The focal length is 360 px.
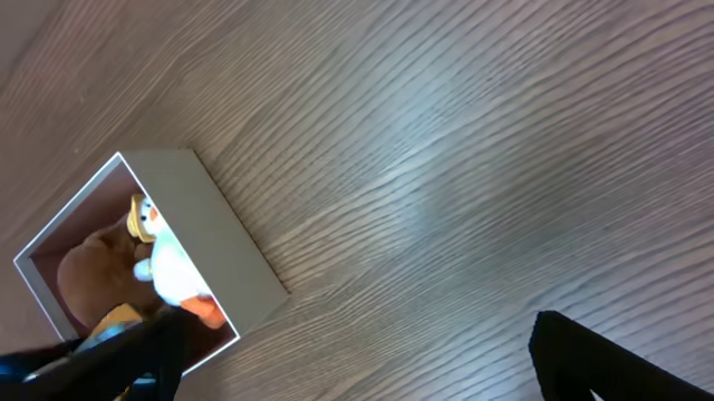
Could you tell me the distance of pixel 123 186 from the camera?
0.350 m

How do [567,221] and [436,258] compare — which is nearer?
[567,221]

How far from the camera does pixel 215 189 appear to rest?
0.394 metres

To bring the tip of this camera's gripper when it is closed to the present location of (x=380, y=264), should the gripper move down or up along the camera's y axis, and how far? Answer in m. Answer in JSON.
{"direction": "down", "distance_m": 0.029}

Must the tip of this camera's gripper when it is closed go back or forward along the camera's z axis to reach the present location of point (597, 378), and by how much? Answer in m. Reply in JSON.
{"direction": "back", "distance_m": 0.027}

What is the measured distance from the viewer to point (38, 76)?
1.473 feet

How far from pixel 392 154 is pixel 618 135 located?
0.179m

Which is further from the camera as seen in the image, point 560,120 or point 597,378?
point 560,120

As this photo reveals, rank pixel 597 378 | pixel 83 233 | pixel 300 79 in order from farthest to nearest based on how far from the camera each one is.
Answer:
1. pixel 83 233
2. pixel 300 79
3. pixel 597 378

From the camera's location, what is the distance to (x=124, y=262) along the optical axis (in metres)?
0.382

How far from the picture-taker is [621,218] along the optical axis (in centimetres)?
28.5

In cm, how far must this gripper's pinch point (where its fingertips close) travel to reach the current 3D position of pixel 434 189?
24.6

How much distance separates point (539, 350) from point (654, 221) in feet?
0.874

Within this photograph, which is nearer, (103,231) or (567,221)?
(567,221)

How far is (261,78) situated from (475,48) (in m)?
0.203

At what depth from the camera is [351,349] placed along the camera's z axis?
373 mm

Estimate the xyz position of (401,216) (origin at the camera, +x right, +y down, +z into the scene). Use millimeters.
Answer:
(44, 16, 338)

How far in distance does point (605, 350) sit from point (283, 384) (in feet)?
1.323

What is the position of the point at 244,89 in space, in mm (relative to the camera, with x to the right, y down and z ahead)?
(-111, -112, 368)

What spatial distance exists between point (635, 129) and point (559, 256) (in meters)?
0.114

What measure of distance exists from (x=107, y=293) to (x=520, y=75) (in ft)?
1.440

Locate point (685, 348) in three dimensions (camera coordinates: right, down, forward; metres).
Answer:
(0.262, 0.118, 0.284)

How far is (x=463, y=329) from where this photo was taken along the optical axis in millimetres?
335

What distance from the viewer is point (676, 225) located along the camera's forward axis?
0.901 feet

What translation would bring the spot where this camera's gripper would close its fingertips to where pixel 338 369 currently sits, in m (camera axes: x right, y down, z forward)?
(-0.016, 0.145, 0.286)

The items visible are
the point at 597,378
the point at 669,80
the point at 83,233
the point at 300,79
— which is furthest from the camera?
the point at 83,233

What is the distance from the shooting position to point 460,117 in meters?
0.310
